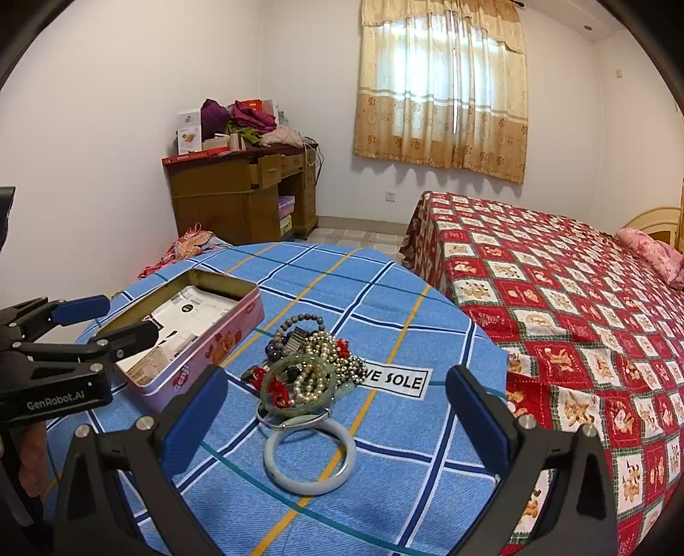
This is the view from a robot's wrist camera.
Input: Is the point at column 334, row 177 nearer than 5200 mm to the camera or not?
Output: Yes
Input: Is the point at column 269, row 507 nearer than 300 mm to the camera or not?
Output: Yes
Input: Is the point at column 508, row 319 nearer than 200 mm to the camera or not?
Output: No
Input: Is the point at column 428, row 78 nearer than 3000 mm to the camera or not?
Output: Yes
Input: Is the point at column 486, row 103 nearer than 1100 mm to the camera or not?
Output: No
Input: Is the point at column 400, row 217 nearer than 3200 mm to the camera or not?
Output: Yes
